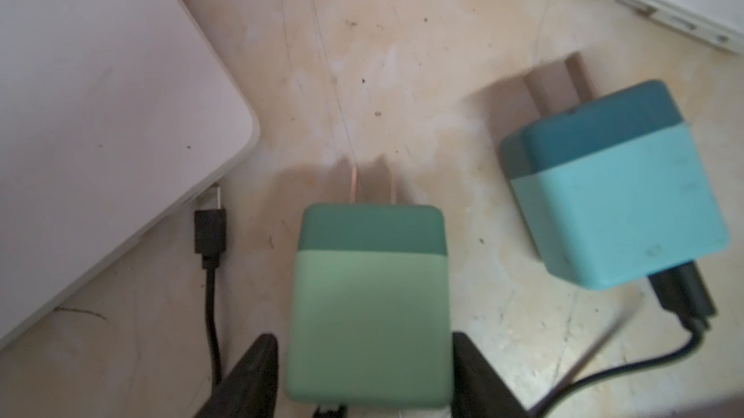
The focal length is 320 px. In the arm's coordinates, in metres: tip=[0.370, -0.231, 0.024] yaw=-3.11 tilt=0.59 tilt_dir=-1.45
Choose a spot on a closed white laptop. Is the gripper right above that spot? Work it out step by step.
Closed white laptop: at (50, 87)
Spot straight below the gripper: (358, 350)
Offset right in the image ≈ -0.106 m
Offset up in the image ≈ 0.078 m
Image right, in the arm's axes = (cos(yaw), sin(yaw)) = (cos(-3.11), sin(-3.11)) = (-1.000, -0.032)
Image up, in the arm's axes = (-sin(yaw), cos(yaw)) = (0.032, -1.000)
Move = offset right · image right + offset up · image up = -0.106 · (-1.000, -0.032) + 0.078 · (0.032, -1.000) = (0.108, -0.075) m
Target = tip + move = (0.370, -0.231) + (0.108, -0.075) = (0.478, -0.306) m
Length of the move = √(0.108² + (-0.075)²) = 0.131 m
Lined up (within 0.02 m)? 0.131 ≥ 0.02, so no
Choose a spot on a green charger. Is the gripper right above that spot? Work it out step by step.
Green charger: at (371, 307)
Spot straight below the gripper: (358, 350)
Offset right in the image ≈ 0.005 m
Offset up in the image ≈ 0.016 m
Image right, in the arm's axes = (cos(yaw), sin(yaw)) = (cos(-3.11), sin(-3.11)) = (-1.000, -0.032)
Image up, in the arm's axes = (-sin(yaw), cos(yaw)) = (0.032, -1.000)
Move = offset right · image right + offset up · image up = 0.005 · (-1.000, -0.032) + 0.016 · (0.032, -1.000) = (-0.004, -0.016) m
Target = tip + move = (0.370, -0.231) + (-0.004, -0.016) = (0.366, -0.247) m
Length of the move = √((-0.004)² + (-0.016)²) = 0.016 m
Lined up (within 0.02 m)? 0.016 < 0.02, so yes
